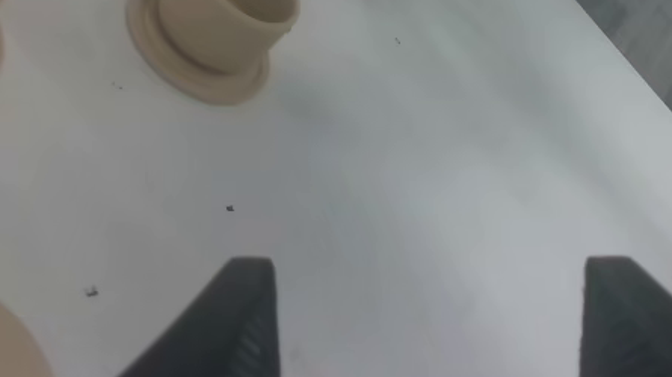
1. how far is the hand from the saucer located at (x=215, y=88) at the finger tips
The saucer located at (x=215, y=88) is 28.6 cm away.
